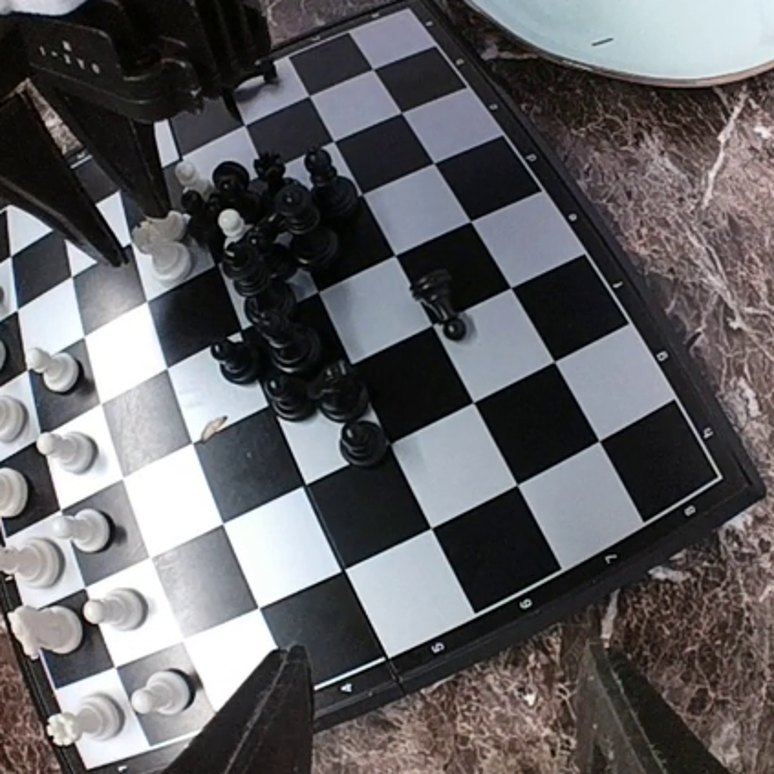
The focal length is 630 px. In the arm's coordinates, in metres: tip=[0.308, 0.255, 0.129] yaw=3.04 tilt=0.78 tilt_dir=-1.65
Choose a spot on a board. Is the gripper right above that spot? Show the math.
Board: pixel (566, 452)
Spot straight below the gripper: (451, 628)
Error right in the image ≈ 0.038 m
Error up in the image ≈ 0.057 m
Image right, in the arm's axes = (cos(yaw), sin(yaw)) = (cos(3.04), sin(3.04)) = (-0.995, 0.101)
Image up, in the arm's axes = (-sin(yaw), cos(yaw)) = (-0.101, -0.995)
Move = error right × image right + error up × image up = 0.038 × (-0.995, 0.101) + 0.057 × (-0.101, -0.995) = (-0.044, -0.053) m
Goal = tip + move = (0.308, 0.255) + (-0.044, -0.053) = (0.264, 0.202) m
Distance to move = √((-0.044)² + (-0.053)²) = 0.069 m
Lined up (within 0.02 m)? 0.069 ≥ 0.02, so no
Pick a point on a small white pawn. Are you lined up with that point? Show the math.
Small white pawn: pixel (70, 451)
Spot straight below the gripper: (451, 628)
Error right in the image ≈ -0.138 m
Error up in the image ≈ 0.054 m
Image right, in the arm's axes = (cos(yaw), sin(yaw)) = (cos(3.04), sin(3.04)) = (-0.995, 0.101)
Image up, in the arm's axes = (-sin(yaw), cos(yaw)) = (-0.101, -0.995)
Move = error right × image right + error up × image up = -0.138 × (-0.995, 0.101) + 0.054 × (-0.101, -0.995) = (0.132, -0.068) m
Goal = tip + move = (0.308, 0.255) + (0.132, -0.068) = (0.440, 0.187) m
Distance to move = √(0.132² + (-0.068)²) = 0.148 m
Lined up (within 0.02 m)? 0.148 ≥ 0.02, so no
